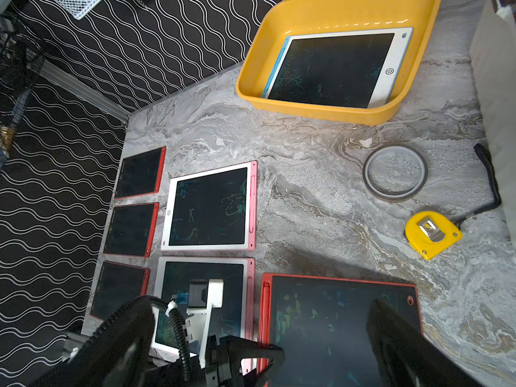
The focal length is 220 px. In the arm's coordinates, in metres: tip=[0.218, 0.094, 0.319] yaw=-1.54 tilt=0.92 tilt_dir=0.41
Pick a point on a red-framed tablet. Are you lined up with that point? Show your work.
Red-framed tablet: pixel (323, 322)
Going straight down, the gripper lands at: (342, 291)
Error right in the picture ≈ -0.028 m
Error up in the picture ≈ -0.035 m
Picture right, in the arm's axes = (cos(yaw), sin(yaw)) = (cos(-1.54), sin(-1.54)) = (0.031, -1.000)
Picture up, in the arm's axes = (-sin(yaw), cos(yaw)) = (1.000, 0.031)
Move = error right · picture right + error up · picture up = -0.028 · (0.031, -1.000) + (-0.035) · (1.000, 0.031) = (-0.036, 0.027) m
Target = tip + move = (0.218, 0.094) + (-0.036, 0.027) = (0.182, 0.121) m
Distance to move = √((-0.036)² + 0.027²) = 0.045 m
Lined up (within 0.02 m)? 0.045 ≥ 0.02, so no
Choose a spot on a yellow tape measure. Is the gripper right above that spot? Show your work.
Yellow tape measure: pixel (432, 233)
Going straight down, the gripper lands at: (342, 291)
Error right in the picture ≈ 0.124 m
Error up in the picture ≈ 0.072 m
Picture right, in the arm's axes = (cos(yaw), sin(yaw)) = (cos(-1.54), sin(-1.54)) = (0.031, -1.000)
Picture up, in the arm's axes = (-sin(yaw), cos(yaw)) = (1.000, 0.031)
Move = error right · picture right + error up · picture up = 0.124 · (0.031, -1.000) + 0.072 · (1.000, 0.031) = (0.076, -0.122) m
Target = tip + move = (0.218, 0.094) + (0.076, -0.122) = (0.294, -0.028) m
Distance to move = √(0.076² + (-0.122)²) = 0.144 m
Lined up (within 0.02 m)? 0.144 ≥ 0.02, so no
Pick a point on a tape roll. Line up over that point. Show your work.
Tape roll: pixel (395, 172)
Going straight down, the gripper lands at: (342, 291)
Error right in the picture ≈ 0.099 m
Error up in the picture ≈ 0.175 m
Picture right, in the arm's axes = (cos(yaw), sin(yaw)) = (cos(-1.54), sin(-1.54)) = (0.031, -1.000)
Picture up, in the arm's axes = (-sin(yaw), cos(yaw)) = (1.000, 0.031)
Move = error right · picture right + error up · picture up = 0.099 · (0.031, -1.000) + 0.175 · (1.000, 0.031) = (0.178, -0.094) m
Target = tip + move = (0.218, 0.094) + (0.178, -0.094) = (0.396, 0.000) m
Distance to move = √(0.178² + (-0.094)²) = 0.201 m
Lined up to begin with (within 0.02 m)? 0.201 ≥ 0.02, so no
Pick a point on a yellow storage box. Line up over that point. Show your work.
Yellow storage box: pixel (313, 112)
Going straight down, the gripper lands at: (342, 291)
Error right in the picture ≈ -0.018 m
Error up in the picture ≈ 0.293 m
Picture right, in the arm's axes = (cos(yaw), sin(yaw)) = (cos(-1.54), sin(-1.54)) = (0.031, -1.000)
Picture up, in the arm's axes = (-sin(yaw), cos(yaw)) = (1.000, 0.031)
Move = error right · picture right + error up · picture up = -0.018 · (0.031, -1.000) + 0.293 · (1.000, 0.031) = (0.292, 0.027) m
Target = tip + move = (0.218, 0.094) + (0.292, 0.027) = (0.510, 0.121) m
Distance to move = √(0.292² + 0.027²) = 0.293 m
Lined up to begin with (within 0.02 m)? 0.293 ≥ 0.02, so no
